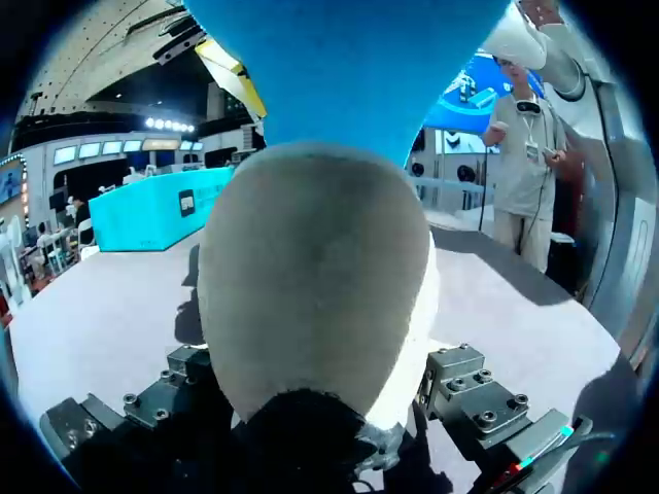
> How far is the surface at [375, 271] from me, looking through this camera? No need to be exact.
5 centimetres
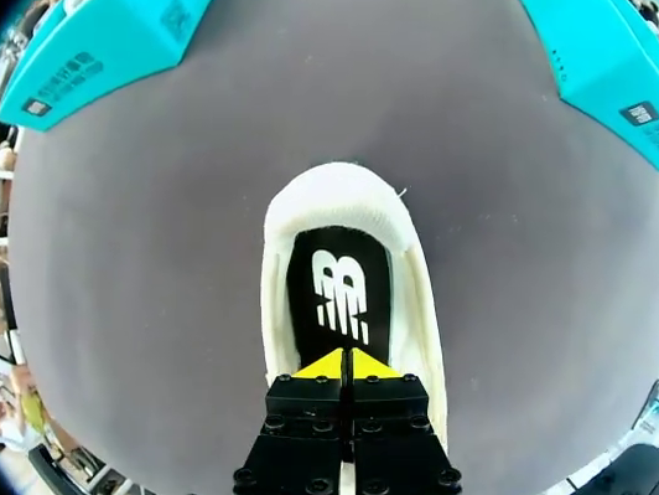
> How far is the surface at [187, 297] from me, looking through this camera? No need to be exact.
20 centimetres
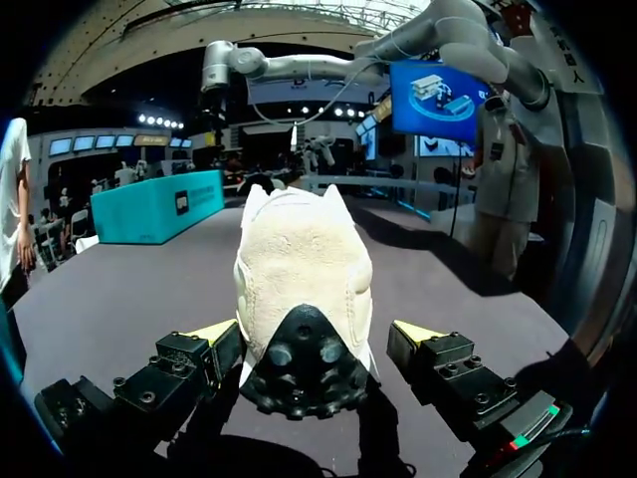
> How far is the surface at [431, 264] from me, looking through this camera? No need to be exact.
30 centimetres
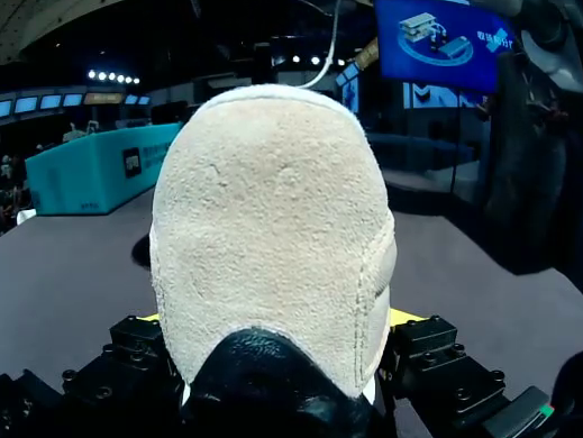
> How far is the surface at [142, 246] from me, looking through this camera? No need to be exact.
23 centimetres
